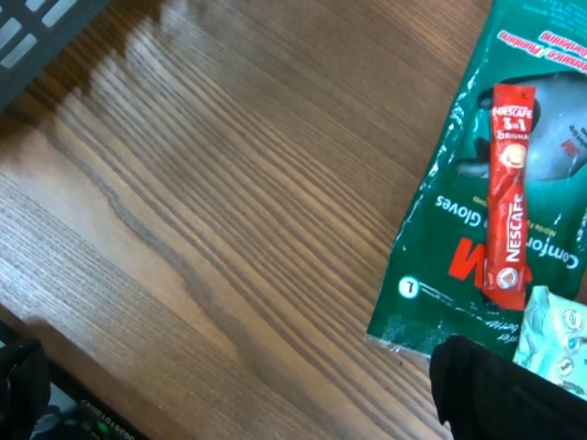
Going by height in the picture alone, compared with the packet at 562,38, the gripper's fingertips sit lower.
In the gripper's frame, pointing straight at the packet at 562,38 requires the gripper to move up.
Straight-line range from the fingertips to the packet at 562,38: 33.5 cm.
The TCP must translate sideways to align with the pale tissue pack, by 22.1 cm right.
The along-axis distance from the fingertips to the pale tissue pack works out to 13.0 cm.
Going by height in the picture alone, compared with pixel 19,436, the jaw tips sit higher.
